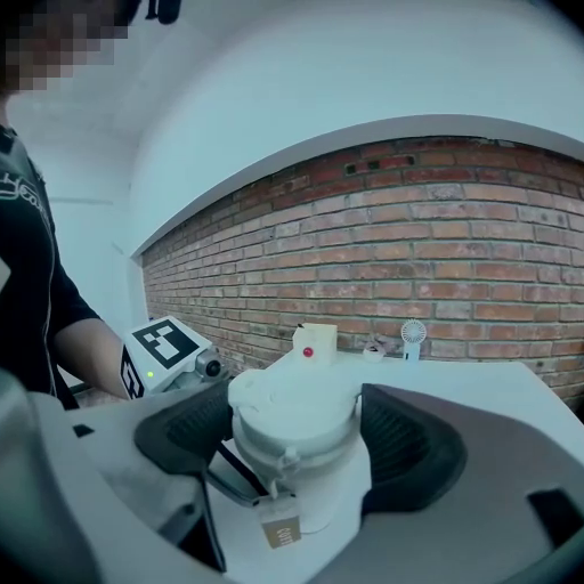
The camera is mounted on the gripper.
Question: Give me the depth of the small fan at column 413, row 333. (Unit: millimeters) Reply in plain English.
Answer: In this image, the depth of the small fan at column 413, row 333 is roughly 424 mm.

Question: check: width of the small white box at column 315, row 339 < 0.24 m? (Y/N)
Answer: Y.

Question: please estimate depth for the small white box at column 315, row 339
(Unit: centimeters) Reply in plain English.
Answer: Along the camera's viewing axis, the small white box at column 315, row 339 is 49.3 cm out.

